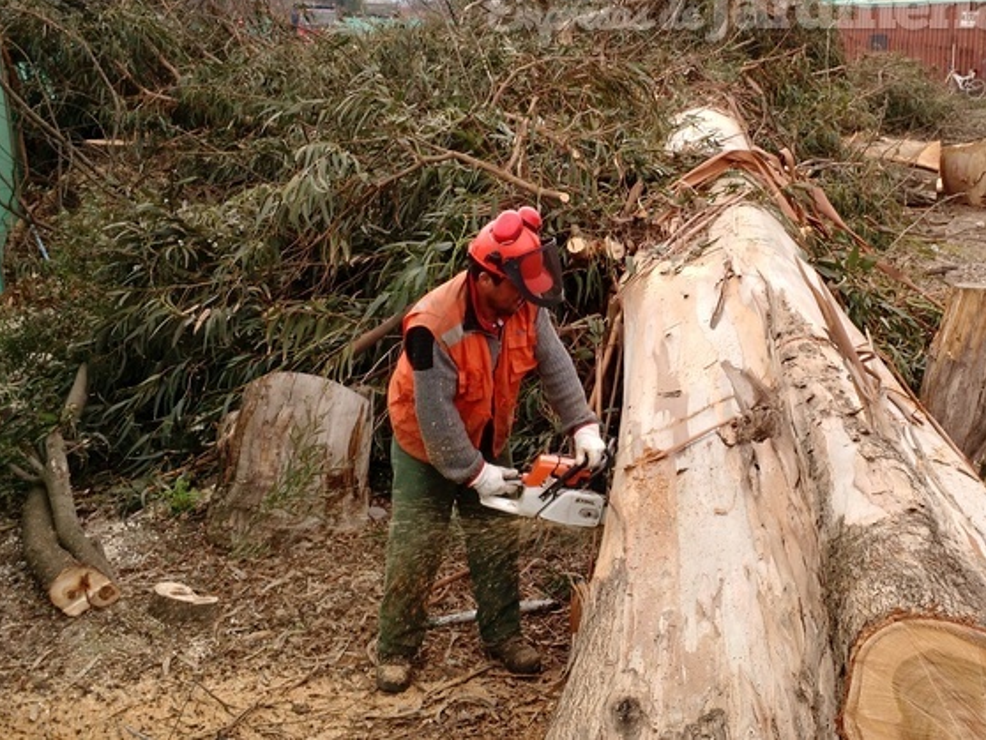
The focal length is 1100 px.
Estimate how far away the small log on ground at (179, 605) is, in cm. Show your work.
Endpoints: (150, 599), (218, 609)
True size ≈ 23.6 cm
Apparent size = √((218 − 150)² + (609 − 599)²) = 69 px
Distance = focal length × true size ÷ apparent size = 1100 × 23.6 ÷ 69 = 376.2 cm
